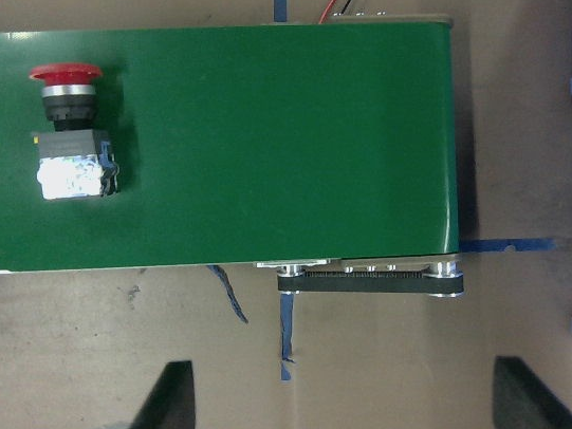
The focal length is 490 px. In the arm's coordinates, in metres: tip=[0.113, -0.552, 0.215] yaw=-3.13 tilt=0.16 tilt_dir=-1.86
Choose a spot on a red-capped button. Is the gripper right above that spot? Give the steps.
Red-capped button: at (54, 74)
Going straight down, the gripper lands at: (311, 288)
Error right in the image ≈ -0.149 m
Error up in the image ≈ 0.137 m
Image right, in the arm's axes = (cos(yaw), sin(yaw)) = (cos(-3.13), sin(-3.13)) = (-1.000, -0.012)
Image up, in the arm's axes = (-sin(yaw), cos(yaw)) = (0.012, -1.000)
Move = error right × image right + error up × image up = -0.149 × (-1.000, -0.012) + 0.137 × (0.012, -1.000) = (0.151, -0.135) m
Goal = tip + move = (0.113, -0.552) + (0.151, -0.135) = (0.264, -0.687) m
Distance to move = √(0.151² + (-0.135)²) = 0.203 m
Lined up (within 0.02 m)? 0.203 ≥ 0.02, so no
